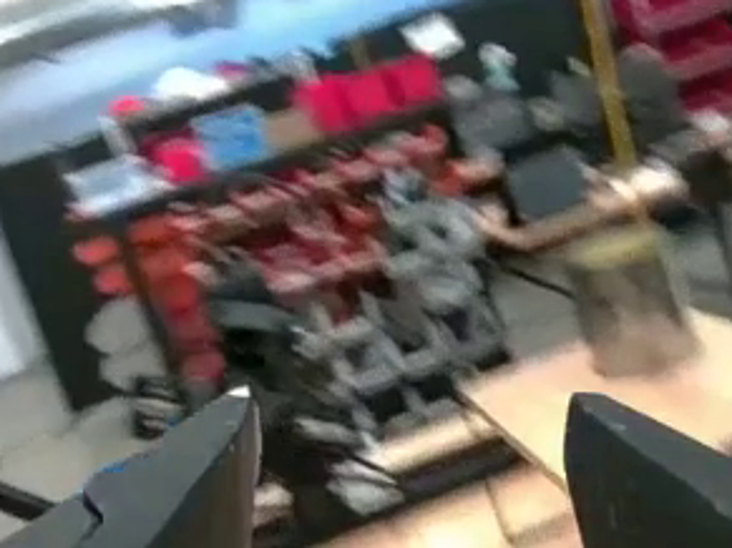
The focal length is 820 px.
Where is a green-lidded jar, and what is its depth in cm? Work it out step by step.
Position in the image: (635, 317)
Opposite edges: (577, 313), (682, 288)
Size in the image = sqrt((682 - 577)^2 + (313 - 288)^2) = 108 px
Physical size: about 7.3 cm
Depth = focal length * physical size / size in the image = 820 * 7.3 / 108 = 55.4 cm
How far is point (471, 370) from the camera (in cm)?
248.8
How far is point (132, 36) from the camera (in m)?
4.801
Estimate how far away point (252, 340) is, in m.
0.652
